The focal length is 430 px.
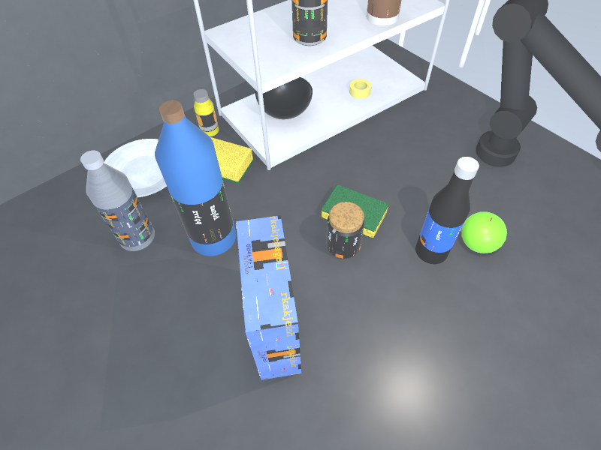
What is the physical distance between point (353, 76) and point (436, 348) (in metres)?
0.70

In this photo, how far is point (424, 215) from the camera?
0.85 metres

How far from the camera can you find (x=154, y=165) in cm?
94.1

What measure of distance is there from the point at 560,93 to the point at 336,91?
6.336ft

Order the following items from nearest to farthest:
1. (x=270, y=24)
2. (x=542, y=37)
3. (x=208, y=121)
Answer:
(x=542, y=37) < (x=270, y=24) < (x=208, y=121)

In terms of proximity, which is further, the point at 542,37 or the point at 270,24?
the point at 270,24

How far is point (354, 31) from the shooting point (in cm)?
85.5

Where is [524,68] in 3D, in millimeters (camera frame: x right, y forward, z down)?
(401, 769, -280)

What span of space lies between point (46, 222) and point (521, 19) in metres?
0.94

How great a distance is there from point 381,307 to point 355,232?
138mm

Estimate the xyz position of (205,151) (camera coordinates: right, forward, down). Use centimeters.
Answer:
(-13.8, 62.5, -10.8)

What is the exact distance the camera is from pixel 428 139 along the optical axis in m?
0.98

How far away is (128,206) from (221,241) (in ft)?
0.56

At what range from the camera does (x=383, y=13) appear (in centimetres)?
84.5

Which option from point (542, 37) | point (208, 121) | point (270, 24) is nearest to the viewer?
point (542, 37)

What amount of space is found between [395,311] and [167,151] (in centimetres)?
44.9

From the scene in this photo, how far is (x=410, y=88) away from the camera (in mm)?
1054

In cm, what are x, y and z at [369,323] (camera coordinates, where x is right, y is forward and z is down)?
(11.5, 72.1, 16.6)

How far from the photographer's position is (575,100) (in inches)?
28.10

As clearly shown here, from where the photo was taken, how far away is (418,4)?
35.82 inches

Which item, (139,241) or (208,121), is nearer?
(139,241)

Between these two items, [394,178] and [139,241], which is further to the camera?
[394,178]

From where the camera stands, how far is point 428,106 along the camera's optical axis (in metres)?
1.04
